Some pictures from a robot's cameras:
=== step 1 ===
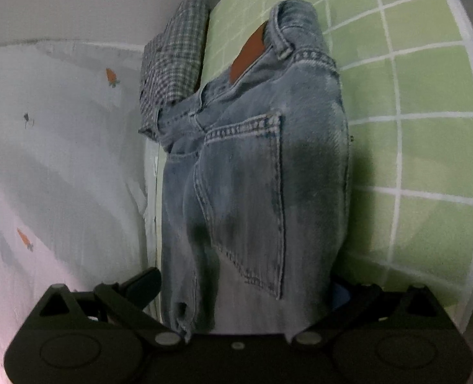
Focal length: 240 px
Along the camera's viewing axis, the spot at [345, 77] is 137 millimeters out.
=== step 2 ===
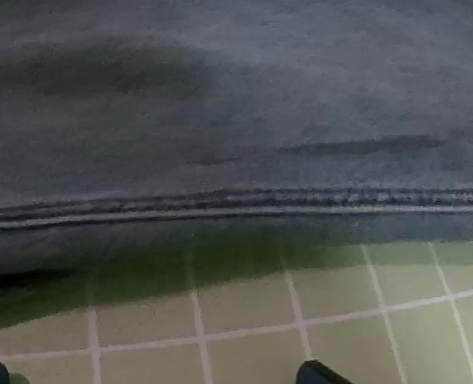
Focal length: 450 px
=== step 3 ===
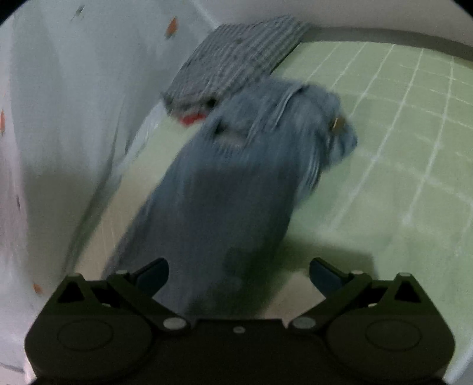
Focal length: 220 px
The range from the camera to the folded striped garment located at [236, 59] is 281 millimeters.
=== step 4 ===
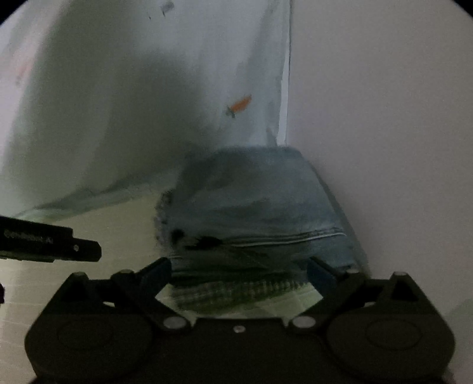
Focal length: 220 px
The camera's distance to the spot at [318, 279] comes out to 104 millimeters.
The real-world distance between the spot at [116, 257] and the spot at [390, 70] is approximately 446 millimeters.
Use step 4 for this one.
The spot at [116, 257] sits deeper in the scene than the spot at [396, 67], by 131 millimeters.
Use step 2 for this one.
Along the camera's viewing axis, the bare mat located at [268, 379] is 148 millimeters out.
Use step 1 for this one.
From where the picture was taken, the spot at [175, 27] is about 337 millimeters away.
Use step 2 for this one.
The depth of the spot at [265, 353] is 153 millimeters.
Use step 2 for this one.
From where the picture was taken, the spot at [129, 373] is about 143 millimeters away.
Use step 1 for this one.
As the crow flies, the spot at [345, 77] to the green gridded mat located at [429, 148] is 76 millimeters.
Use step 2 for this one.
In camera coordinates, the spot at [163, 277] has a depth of 164 millimeters.
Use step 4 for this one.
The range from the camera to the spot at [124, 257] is 291 millimeters.
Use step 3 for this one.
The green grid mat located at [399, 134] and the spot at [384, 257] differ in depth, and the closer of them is the spot at [384, 257].
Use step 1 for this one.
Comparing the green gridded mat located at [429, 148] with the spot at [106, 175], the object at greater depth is the spot at [106, 175].
